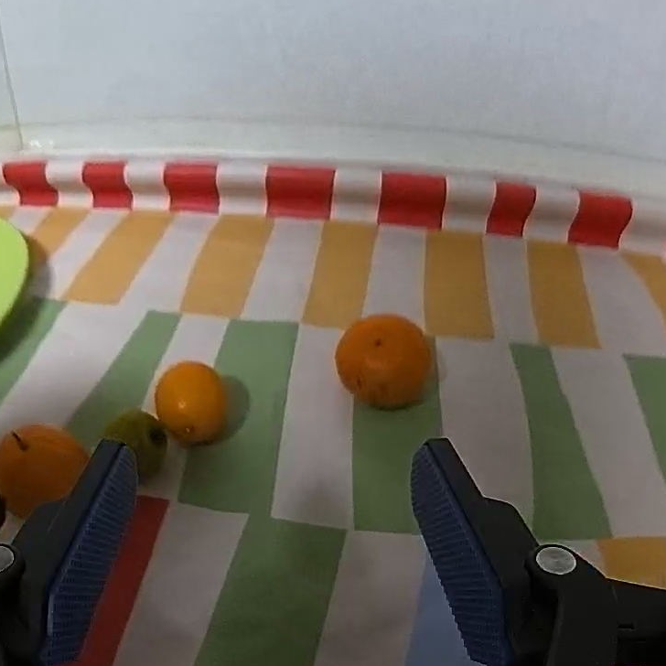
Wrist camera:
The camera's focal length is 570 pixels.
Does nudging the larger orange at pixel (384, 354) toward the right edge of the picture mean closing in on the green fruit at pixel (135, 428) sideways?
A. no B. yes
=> A
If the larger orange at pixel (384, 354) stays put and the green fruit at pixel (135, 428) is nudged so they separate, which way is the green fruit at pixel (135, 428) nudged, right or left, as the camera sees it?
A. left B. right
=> A
